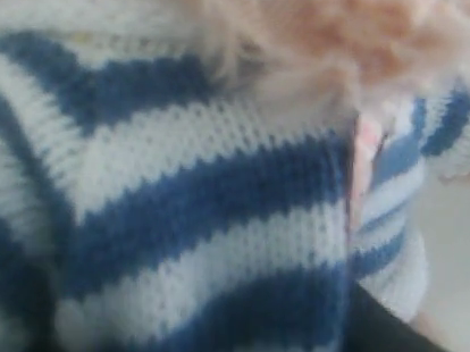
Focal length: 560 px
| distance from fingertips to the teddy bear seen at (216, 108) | 5 cm |
